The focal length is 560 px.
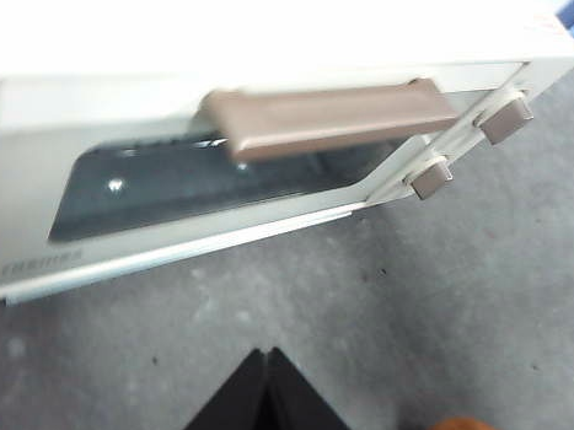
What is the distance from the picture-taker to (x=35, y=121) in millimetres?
181

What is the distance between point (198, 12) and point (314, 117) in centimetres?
6.0

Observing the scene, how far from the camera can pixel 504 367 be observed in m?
0.487

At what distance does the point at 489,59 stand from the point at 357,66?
10.0 centimetres

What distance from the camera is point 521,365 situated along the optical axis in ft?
1.635

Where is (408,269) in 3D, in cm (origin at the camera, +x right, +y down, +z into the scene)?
(10.6, 4.8, 49.2)

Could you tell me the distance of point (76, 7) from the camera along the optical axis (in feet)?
0.578

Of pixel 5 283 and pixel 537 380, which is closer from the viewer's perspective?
pixel 5 283

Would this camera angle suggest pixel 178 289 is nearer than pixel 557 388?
Yes

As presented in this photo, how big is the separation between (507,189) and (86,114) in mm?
539

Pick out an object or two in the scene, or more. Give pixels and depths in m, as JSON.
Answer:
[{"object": "oven", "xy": [172, 93], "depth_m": 0.203}]

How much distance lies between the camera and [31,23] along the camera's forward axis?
16.5 centimetres

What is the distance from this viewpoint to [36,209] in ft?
0.770

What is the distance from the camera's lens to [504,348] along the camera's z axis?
1.638 ft

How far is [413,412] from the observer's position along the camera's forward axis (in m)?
0.418

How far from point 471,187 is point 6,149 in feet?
1.657

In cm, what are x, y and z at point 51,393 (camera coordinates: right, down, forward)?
(-13.2, 10.0, 30.7)

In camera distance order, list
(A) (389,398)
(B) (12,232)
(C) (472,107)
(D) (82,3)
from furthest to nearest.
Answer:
(A) (389,398) → (C) (472,107) → (B) (12,232) → (D) (82,3)
